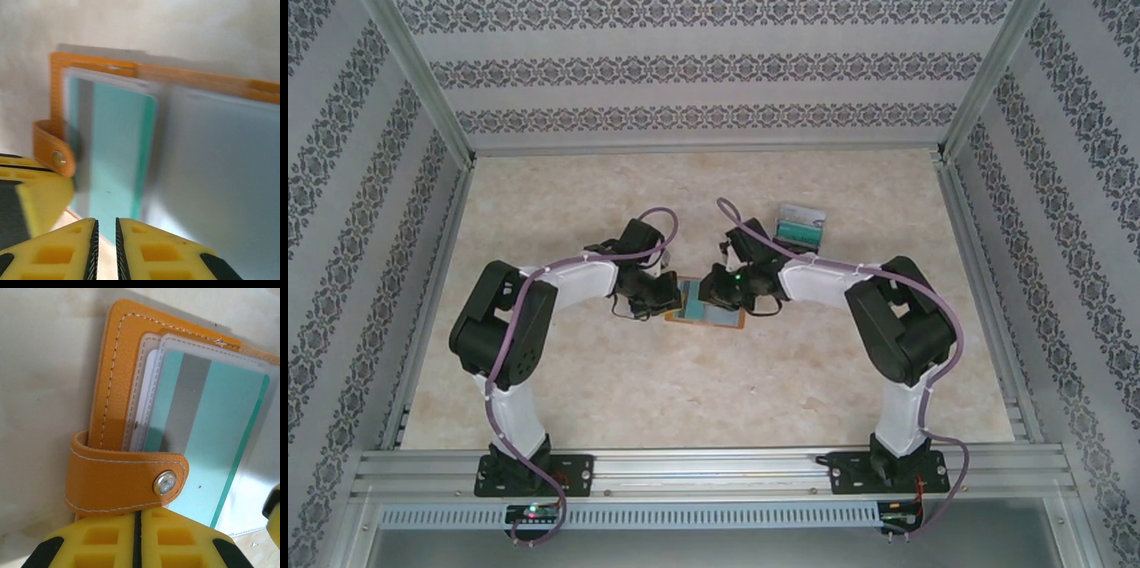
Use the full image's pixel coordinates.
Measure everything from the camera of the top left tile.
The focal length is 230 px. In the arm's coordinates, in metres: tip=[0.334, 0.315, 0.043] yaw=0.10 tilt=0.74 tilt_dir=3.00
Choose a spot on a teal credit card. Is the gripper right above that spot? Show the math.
Teal credit card: pixel (115, 151)
Spot straight below the gripper: (137, 207)
Error right in the picture ~ -0.014 m
Error up in the picture ~ 0.024 m
Picture right, in the arm's axes = (cos(yaw), sin(yaw)) = (cos(0.10), sin(0.10)) = (0.995, 0.100)
Picture up, in the arm's axes = (-sin(yaw), cos(yaw)) = (-0.100, 0.995)
Move = error right * picture right + error up * picture up = -0.014 * (0.995, 0.100) + 0.024 * (-0.100, 0.995) = (-0.016, 0.022) m
New position = tip + move = (0.334, 0.315) + (-0.016, 0.022) = (0.318, 0.337) m
Length of the move = sqrt((-0.016)**2 + 0.022**2) = 0.027 m
Lined up (within 0.02 m)? 0.027 >= 0.02, so no
